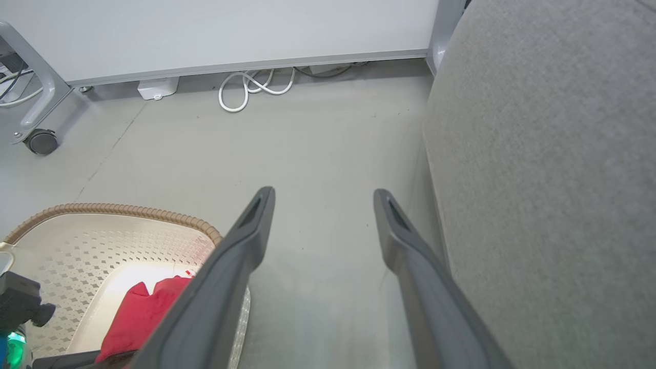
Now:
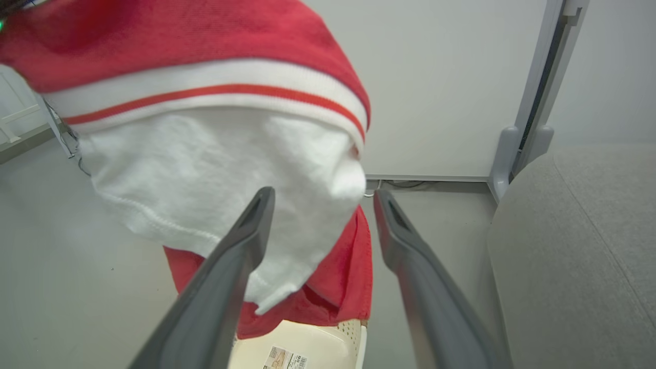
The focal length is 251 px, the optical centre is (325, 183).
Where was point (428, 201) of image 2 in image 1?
[355, 91]
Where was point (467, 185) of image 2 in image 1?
[402, 67]
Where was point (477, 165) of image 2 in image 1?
[413, 31]
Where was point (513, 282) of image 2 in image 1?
[460, 174]
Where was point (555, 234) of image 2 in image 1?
[552, 61]
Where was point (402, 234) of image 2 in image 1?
on the gripper
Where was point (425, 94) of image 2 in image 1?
out of view
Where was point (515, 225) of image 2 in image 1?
[465, 79]
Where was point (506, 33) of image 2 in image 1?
out of view
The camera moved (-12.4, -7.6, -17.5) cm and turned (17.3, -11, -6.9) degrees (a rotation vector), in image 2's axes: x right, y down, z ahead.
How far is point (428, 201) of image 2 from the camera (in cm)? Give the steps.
In image 1: (355, 91)
Lens distortion: small
Corrected for the turn = (355, 91) rotated by (-17.3, 11, 6.9) degrees = (409, 175)
Shift in y = 175 − 201 = -26 px
Pixels from centre = 175 − 183 = -8 px
Depth = (focal length × move down − pixels from centre × move ahead) / shift = (251 × (-7.6) − (-8) × (-17.5)) / (-26) = (-1907.6 − 140) / (-26) = -2047.6 / (-26) = 78.8 cm
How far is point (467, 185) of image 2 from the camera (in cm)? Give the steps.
In image 1: (402, 67)
Lens distortion: small
Corrected for the turn = (402, 67) rotated by (-17.3, 11, 6.9) degrees = (459, 157)
Shift in y = 157 − 185 = -28 px
Pixels from centre = 157 − 183 = -26 px
Depth = (focal length × move down − pixels from centre × move ahead) / shift = (251 × (-7.6) − (-26) × (-17.5)) / (-28) = (-1907.6 − 455) / (-28) = -2362.6 / (-28) = 84.4 cm
